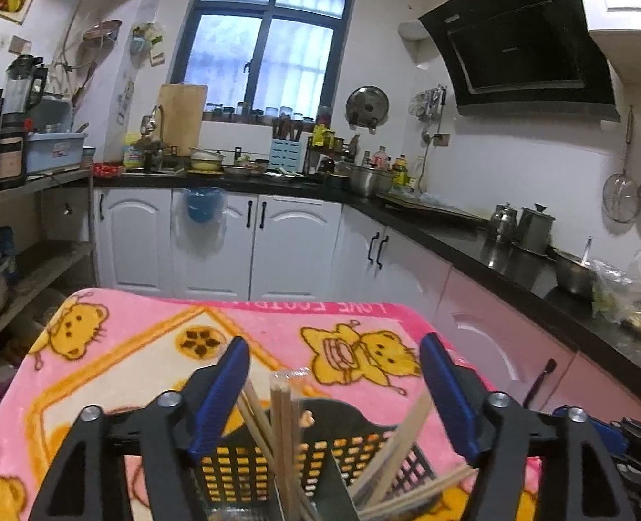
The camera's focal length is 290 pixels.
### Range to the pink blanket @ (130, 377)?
34 cm

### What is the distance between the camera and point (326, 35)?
168 cm

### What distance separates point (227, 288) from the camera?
146 cm

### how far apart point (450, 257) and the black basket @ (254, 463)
63 cm

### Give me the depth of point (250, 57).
164 cm

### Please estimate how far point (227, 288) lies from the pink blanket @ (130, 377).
114 cm

